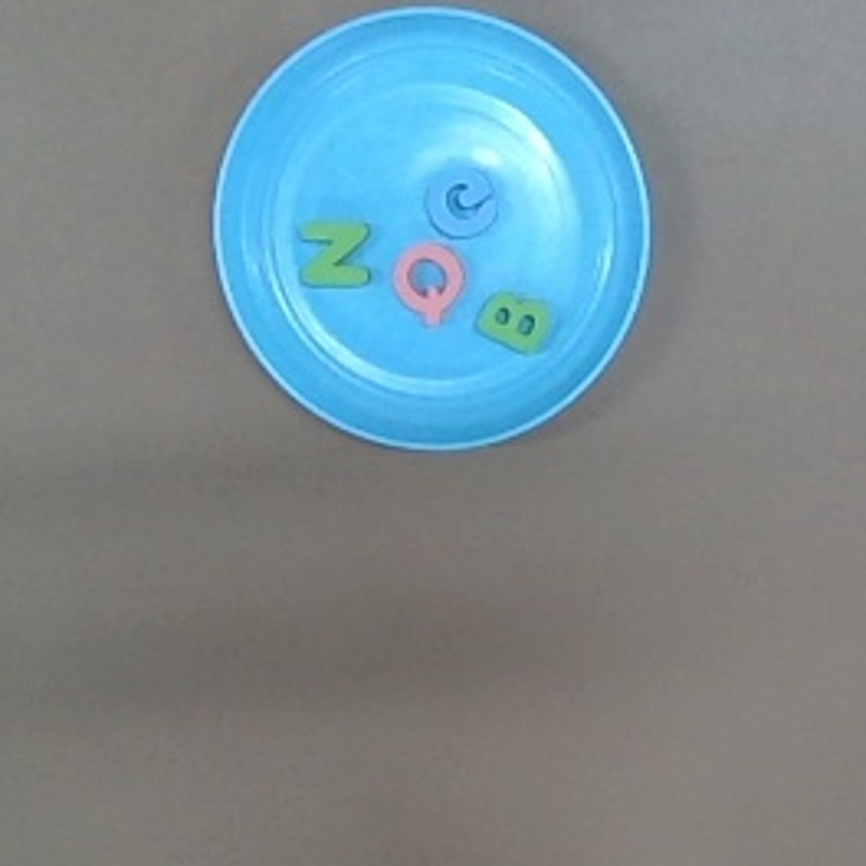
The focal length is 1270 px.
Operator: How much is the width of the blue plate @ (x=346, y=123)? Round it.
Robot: Something like 20 centimeters.
